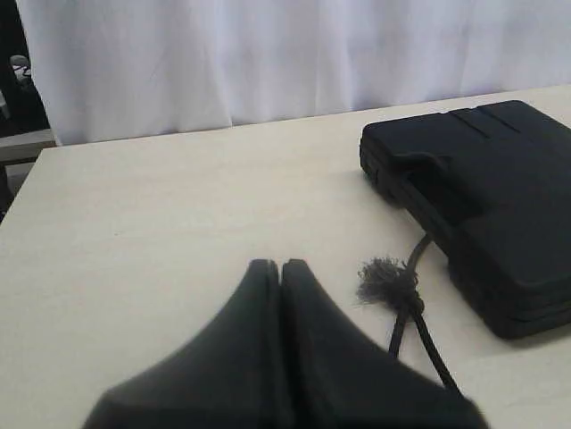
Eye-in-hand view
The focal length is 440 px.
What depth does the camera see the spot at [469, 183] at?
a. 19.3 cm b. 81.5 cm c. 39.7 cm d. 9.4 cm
c
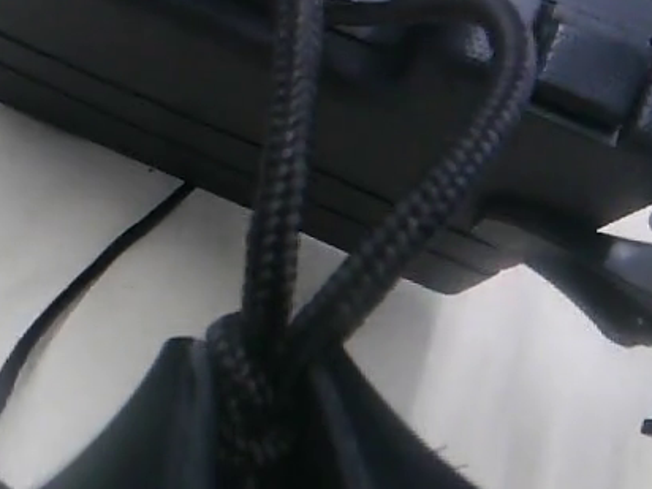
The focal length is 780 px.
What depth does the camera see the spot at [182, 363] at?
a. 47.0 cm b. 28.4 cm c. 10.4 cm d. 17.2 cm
c
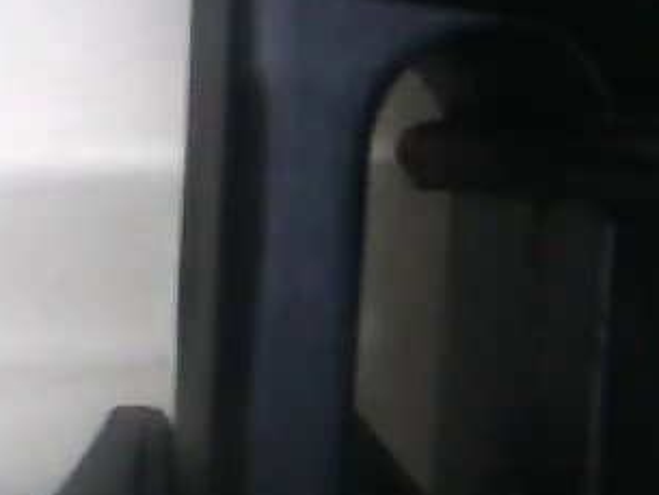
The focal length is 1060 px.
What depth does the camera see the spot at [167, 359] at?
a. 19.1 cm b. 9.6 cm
a
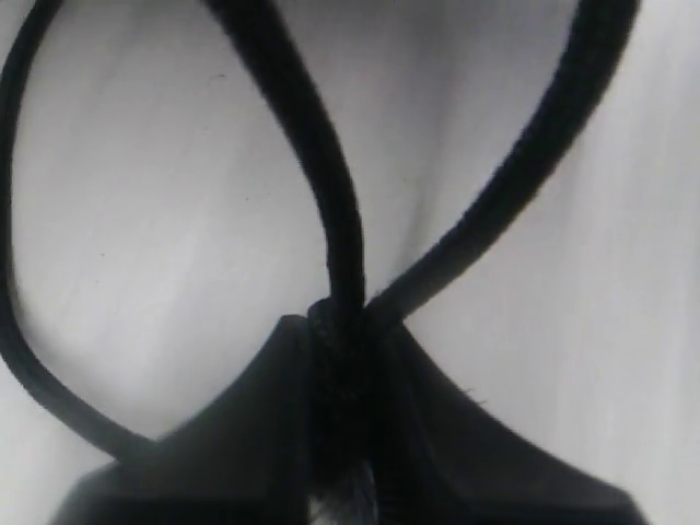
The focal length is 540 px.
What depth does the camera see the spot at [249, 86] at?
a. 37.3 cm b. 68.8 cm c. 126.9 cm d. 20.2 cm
d
